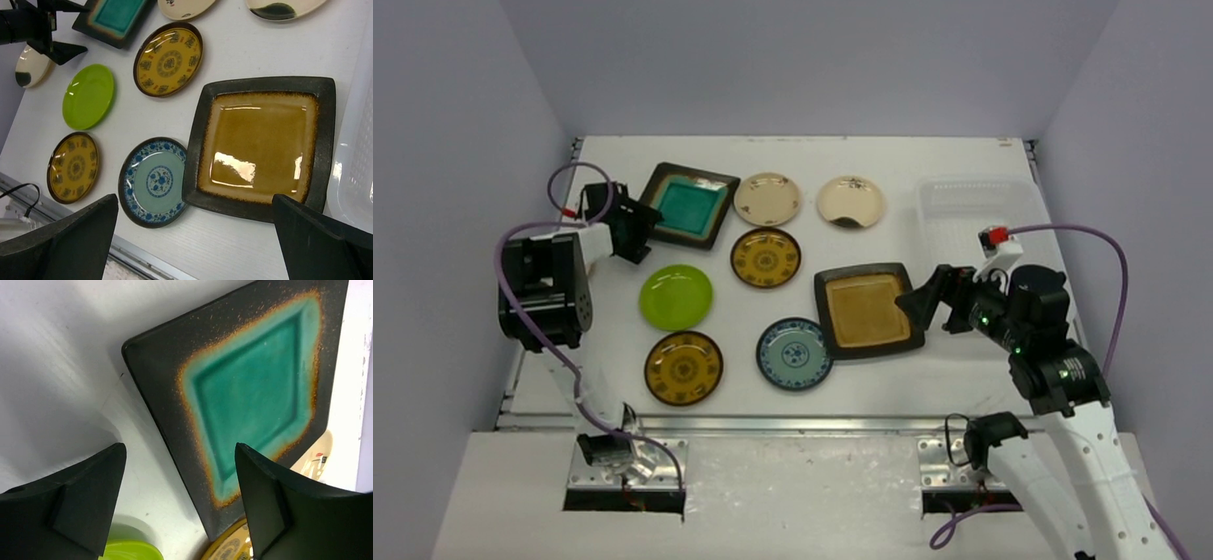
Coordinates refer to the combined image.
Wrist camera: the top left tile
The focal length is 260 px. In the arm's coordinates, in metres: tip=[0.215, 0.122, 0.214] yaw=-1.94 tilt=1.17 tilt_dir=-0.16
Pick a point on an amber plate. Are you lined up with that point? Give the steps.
Amber plate: pixel (260, 146)
Going straight down, the gripper lands at: (273, 219)
Gap right in the image ≈ -0.007 m
Gap up in the image ≈ 0.100 m
Image right, in the arm's axes = (cos(yaw), sin(yaw)) = (cos(-1.94), sin(-1.94)) = (-0.361, -0.933)
Image up, in the arm's axes = (-sin(yaw), cos(yaw)) = (0.933, -0.361)
Move = gap right × image right + gap up × image up = -0.007 × (-0.361, -0.933) + 0.100 × (0.933, -0.361) = (0.096, -0.030) m
Goal = tip + move = (0.215, 0.122) + (0.096, -0.030) = (0.311, 0.092) m
Length of the move = √(0.096² + (-0.030)²) = 0.101 m
Lined up (within 0.02 m)? 0.101 ≥ 0.02, so no
